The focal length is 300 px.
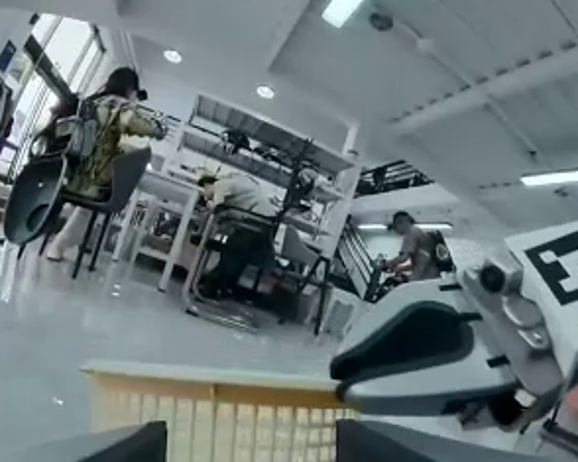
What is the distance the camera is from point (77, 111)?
4.114ft

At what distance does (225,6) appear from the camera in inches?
113.93

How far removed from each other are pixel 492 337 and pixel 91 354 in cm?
87.9

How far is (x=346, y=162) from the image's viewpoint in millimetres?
3485

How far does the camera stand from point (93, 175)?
1326mm

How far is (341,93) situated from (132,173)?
328.7 centimetres

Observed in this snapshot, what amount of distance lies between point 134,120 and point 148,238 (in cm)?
164.5

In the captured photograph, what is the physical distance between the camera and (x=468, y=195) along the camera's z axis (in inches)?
190.38

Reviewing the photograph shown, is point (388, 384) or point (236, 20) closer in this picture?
point (388, 384)

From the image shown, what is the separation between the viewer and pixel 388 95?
366.4 centimetres

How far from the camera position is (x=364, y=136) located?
4.12m

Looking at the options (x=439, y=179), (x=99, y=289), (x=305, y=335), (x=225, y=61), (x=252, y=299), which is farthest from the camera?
(x=439, y=179)

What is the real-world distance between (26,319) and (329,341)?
2.10 metres

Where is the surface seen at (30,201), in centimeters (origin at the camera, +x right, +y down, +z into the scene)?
(-120.9, -18.4, 111.2)

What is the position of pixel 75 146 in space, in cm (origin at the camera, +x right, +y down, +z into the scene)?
(-100.6, -44.3, 121.3)

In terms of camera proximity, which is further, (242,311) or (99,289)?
(242,311)

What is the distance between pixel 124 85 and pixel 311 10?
2128mm

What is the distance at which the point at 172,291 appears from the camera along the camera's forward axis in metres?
2.00

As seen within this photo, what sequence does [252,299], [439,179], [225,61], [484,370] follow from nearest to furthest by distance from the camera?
[484,370] < [252,299] < [225,61] < [439,179]

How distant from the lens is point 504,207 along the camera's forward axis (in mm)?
4816

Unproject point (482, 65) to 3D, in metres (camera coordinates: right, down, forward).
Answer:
(1.922, -1.668, 2.602)

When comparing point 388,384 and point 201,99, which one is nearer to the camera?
point 388,384

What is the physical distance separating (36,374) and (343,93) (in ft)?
14.18
